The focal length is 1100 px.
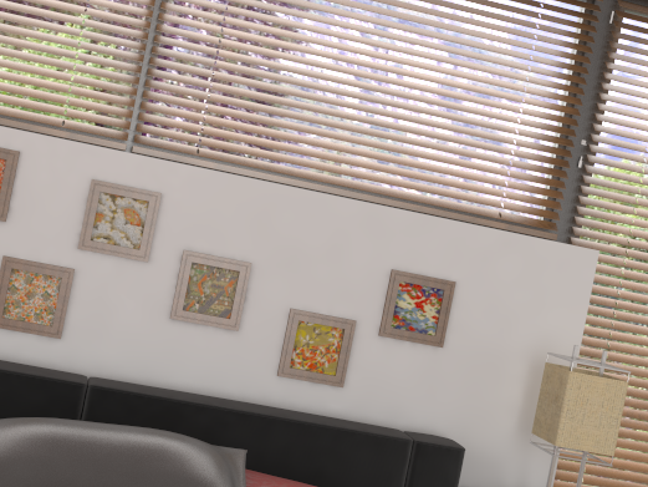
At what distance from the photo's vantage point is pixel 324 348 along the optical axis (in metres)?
3.24

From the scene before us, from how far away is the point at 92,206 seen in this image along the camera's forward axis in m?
3.08

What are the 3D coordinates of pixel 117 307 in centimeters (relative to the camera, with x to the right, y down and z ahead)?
(-59, 18, 312)

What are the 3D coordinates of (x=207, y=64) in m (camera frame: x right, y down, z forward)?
(-0.36, -0.56, 3.41)

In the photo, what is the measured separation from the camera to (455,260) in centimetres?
331

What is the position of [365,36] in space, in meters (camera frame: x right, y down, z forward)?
(0.13, -0.67, 3.58)

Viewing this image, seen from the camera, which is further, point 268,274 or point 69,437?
point 268,274

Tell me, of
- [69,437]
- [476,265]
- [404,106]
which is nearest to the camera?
[69,437]

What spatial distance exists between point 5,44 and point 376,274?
134 centimetres

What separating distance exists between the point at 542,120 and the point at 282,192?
40.4 inches

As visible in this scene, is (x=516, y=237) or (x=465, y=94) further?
(x=465, y=94)

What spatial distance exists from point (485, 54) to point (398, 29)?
33 cm

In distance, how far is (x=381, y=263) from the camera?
3268 millimetres

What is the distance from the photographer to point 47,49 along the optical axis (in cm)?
332

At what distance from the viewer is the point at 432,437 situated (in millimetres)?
3171

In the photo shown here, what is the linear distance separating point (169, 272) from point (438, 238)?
31.6 inches

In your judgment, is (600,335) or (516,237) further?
(600,335)

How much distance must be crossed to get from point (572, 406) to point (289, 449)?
0.79 m

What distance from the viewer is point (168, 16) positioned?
3.40 m

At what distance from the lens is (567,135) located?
3655 millimetres

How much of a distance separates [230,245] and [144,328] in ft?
1.11

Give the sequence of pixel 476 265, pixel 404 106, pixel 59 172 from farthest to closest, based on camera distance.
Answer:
pixel 404 106
pixel 476 265
pixel 59 172

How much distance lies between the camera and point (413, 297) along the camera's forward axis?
10.8 feet
